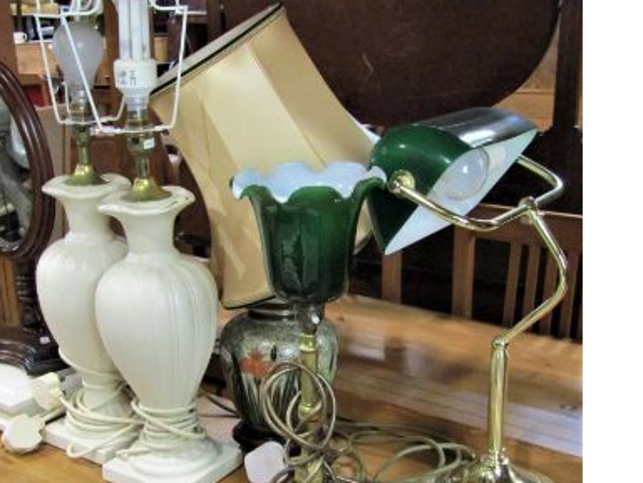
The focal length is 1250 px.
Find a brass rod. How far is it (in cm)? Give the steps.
Position in the image: (518, 329)
Edges: (491, 457), (534, 202)
Size in the image = √((534 - 491)² + (457 - 202)²) = 259 px
True size ≈ 23.1 cm
Distance from the camera = focal length · true size / size in the image = 1250 · 23.1 / 259 = 111.5 cm
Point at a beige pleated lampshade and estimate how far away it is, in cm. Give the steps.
Position in the image: (255, 133)
Edges: (235, 307), (268, 9)
Size in the image = √((268 - 235)² + (307 - 9)²) = 300 px
True size ≈ 29.3 cm
Distance from the camera = focal length · true size / size in the image = 1250 · 29.3 / 300 = 122.1 cm
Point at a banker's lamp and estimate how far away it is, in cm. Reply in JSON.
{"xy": [313, 277], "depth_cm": 108.0}
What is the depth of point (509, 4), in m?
1.346
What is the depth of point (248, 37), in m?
1.229
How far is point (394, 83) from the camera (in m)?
1.447
